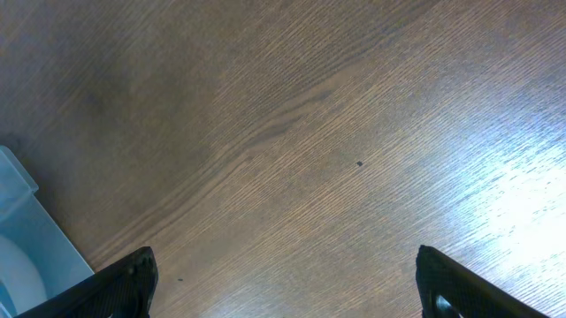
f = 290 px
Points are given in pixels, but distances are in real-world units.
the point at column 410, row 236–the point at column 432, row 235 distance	2.0 cm
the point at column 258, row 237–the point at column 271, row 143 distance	9.8 cm
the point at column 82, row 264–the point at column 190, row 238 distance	14.7 cm
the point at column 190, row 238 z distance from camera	31.0 cm
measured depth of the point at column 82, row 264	33.9 cm
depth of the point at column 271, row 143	28.1 cm
